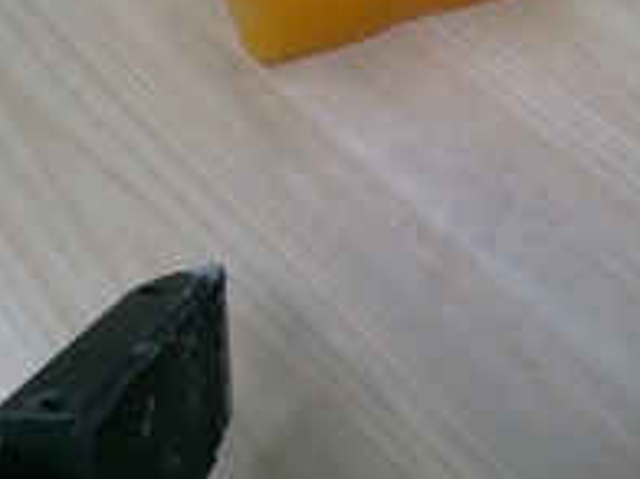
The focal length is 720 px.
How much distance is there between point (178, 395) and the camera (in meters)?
0.08

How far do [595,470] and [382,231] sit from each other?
2.07 inches

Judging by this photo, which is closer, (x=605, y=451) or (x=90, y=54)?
(x=605, y=451)

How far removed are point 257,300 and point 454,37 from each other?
6.6 centimetres

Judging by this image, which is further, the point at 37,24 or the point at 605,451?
the point at 37,24

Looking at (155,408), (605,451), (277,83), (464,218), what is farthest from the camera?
(277,83)

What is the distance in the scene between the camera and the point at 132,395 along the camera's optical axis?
7.0 cm

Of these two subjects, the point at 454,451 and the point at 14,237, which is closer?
the point at 454,451

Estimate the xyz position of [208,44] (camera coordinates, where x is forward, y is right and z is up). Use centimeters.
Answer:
(15.2, -2.2, 4.0)

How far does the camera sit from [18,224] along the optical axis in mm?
139

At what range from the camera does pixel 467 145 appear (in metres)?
0.13

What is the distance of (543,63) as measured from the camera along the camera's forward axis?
136mm

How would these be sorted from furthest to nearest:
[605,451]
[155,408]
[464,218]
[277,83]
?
1. [277,83]
2. [464,218]
3. [605,451]
4. [155,408]

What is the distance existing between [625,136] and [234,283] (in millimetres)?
76

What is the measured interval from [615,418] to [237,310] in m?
0.06

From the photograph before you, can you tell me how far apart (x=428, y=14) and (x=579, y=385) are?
8.1cm

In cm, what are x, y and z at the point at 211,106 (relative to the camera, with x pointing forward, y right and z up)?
(14.4, -2.0, 2.6)

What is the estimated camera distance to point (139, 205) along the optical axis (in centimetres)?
13.6

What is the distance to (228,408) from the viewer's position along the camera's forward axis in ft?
0.36

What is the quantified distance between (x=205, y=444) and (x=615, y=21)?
0.366 ft

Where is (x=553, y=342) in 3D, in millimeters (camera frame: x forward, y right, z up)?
(111, 38, -17)

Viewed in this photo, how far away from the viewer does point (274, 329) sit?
0.12 meters

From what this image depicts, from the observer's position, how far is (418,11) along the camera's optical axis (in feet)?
0.47
